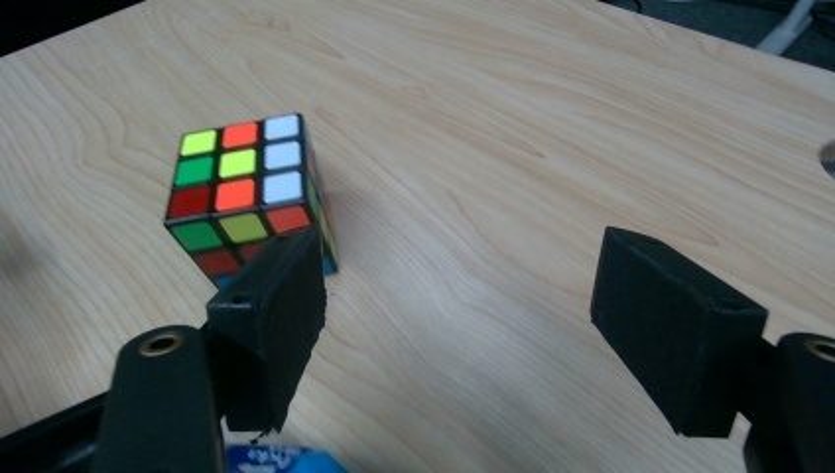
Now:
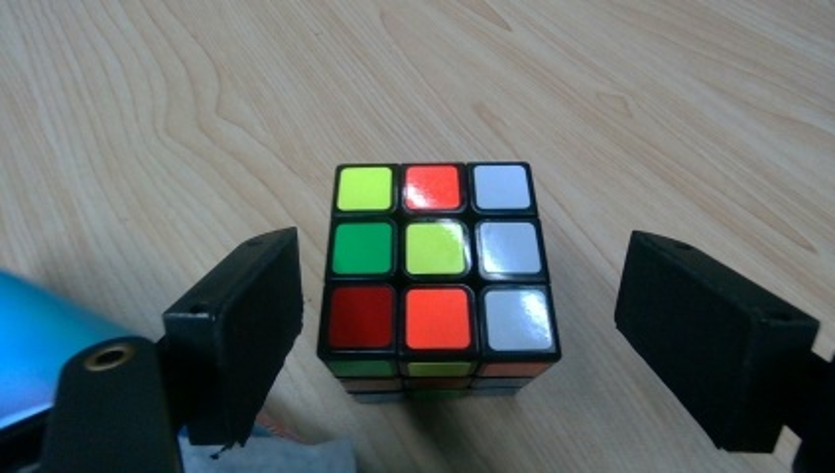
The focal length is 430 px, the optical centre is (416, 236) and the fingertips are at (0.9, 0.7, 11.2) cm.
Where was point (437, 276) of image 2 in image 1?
[237, 175]
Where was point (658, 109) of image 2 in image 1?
[446, 90]
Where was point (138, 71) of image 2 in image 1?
[61, 128]
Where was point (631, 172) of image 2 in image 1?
[424, 131]
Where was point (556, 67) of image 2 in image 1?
[375, 76]
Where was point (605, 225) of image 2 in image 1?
[405, 166]
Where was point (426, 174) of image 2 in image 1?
[236, 129]
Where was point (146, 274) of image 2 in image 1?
[74, 255]
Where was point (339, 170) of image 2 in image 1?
[183, 136]
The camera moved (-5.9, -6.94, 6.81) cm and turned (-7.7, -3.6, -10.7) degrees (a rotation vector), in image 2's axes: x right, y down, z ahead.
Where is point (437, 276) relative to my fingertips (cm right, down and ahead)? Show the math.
Match in image 1: (237, 175)
Lens distortion: small
With the camera's turn undone = (237, 175) rotated by (7.7, 3.6, 10.7) degrees = (282, 87)
Shift in y = 87 - 276 = -189 px
Pixels from centre = 87 - 236 = -149 px
Depth = (focal length * move down - pixels from centre * move ahead) / shift = (430 * (-6.94) - (-149) * 6.81) / (-189) = (-2984.2 - (-1014.69)) / (-189) = -1969.51 / (-189) = 10.4 cm
Right of the camera = (x - centre x) * depth / focal length = (437 - 416) * 10.4 / 430 = 0.5 cm
Down from the camera = (y - centre y) * depth / focal length = (276 - 236) * 10.4 / 430 = 1.0 cm
Offset = (right, down, depth) - fingertips = (0.5, 1.0, 10.4) - (0.9, 0.7, 11.2) = (-0.4, 0.3, -0.8) cm
If I closed now, would that point be between the fingertips? yes
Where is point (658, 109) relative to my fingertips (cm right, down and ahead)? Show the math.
Match in image 1: (446, 90)
Lens distortion: small
With the camera's turn undone = (446, 90) rotated by (7.7, 3.6, 10.7) degrees = (510, 32)
Shift in x = 510 - 658 = -148 px
Pixels from centre = 510 - 416 = 94 px
Depth = (focal length * move right - pixels from centre * move ahead) / shift = (430 * (-5.9) - 94 * 6.81) / (-148) = (-2537 - 640.14) / (-148) = -3177.14 / (-148) = 21.5 cm
Right of the camera = (x - centre x) * depth / focal length = (658 - 416) * 21.5 / 430 = 12.1 cm
Down from the camera = (y - centre y) * depth / focal length = (109 - 236) * 21.5 / 430 = -6.3 cm
Offset = (right, down, depth) - fingertips = (12.1, -6.3, 21.5) - (0.9, 0.7, 11.2) = (11.2, -7.0, 10.3) cm
If I closed now, would that point be between the fingertips? no
